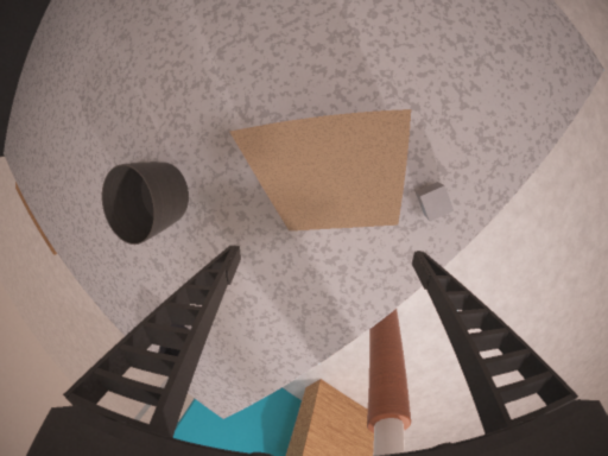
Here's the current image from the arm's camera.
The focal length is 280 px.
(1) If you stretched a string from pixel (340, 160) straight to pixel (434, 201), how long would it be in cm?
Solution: approx. 13.0 cm
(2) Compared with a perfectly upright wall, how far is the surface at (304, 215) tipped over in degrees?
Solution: approx. 44 degrees
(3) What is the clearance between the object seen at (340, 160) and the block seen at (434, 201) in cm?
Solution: approx. 2.3 cm
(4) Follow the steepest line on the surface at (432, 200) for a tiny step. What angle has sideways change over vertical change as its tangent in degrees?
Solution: approx. 89 degrees
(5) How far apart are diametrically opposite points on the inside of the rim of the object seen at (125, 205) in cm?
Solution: approx. 10.8 cm
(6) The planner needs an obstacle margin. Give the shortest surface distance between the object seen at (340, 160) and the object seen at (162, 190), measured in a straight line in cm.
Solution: approx. 14.3 cm
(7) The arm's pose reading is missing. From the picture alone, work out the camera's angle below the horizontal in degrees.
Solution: approx. 69 degrees
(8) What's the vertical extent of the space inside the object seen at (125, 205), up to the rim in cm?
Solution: approx. 8.2 cm
